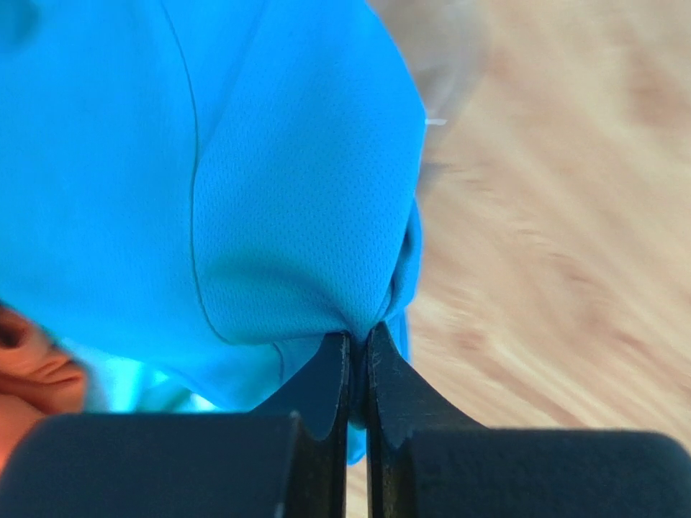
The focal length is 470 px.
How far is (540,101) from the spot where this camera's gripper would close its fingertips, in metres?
0.311

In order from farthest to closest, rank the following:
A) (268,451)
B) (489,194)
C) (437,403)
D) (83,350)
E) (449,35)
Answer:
(489,194), (449,35), (83,350), (437,403), (268,451)

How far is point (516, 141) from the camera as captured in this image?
37.3cm

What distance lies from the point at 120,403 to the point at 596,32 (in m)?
0.440

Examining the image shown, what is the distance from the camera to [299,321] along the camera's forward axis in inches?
5.15

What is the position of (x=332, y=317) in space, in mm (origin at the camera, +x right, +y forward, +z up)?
(-3, 125, -16)

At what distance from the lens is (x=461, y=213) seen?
368mm

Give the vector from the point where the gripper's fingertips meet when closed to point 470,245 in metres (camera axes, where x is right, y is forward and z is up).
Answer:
(0.096, 0.225, 0.031)

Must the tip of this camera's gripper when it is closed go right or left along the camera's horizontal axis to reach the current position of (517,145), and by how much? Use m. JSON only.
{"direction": "right", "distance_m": 0.134}

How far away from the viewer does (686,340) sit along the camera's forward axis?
1.500ft

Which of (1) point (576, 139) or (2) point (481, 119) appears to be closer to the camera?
(2) point (481, 119)

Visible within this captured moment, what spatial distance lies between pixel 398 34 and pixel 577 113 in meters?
0.170

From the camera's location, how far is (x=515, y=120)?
37.0cm

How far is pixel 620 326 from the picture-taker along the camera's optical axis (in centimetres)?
42.9

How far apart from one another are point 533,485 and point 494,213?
36.7 centimetres

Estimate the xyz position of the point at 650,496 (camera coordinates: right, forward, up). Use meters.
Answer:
(0.020, 0.029, -0.015)

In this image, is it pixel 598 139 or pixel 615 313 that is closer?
pixel 598 139

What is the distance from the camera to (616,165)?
1.325 feet

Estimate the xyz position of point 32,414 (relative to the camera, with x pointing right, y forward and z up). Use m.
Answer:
(-0.132, 0.200, -0.066)

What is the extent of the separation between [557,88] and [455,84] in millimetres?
94

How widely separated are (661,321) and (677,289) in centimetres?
3.5

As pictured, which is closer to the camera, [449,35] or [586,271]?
[449,35]

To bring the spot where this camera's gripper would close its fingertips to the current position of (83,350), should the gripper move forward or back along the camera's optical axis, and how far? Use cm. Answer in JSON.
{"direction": "forward", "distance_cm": 7.9}

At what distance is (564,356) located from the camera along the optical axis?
416 mm

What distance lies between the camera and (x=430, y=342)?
0.375 m

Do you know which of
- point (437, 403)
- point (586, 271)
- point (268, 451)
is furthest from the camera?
point (586, 271)
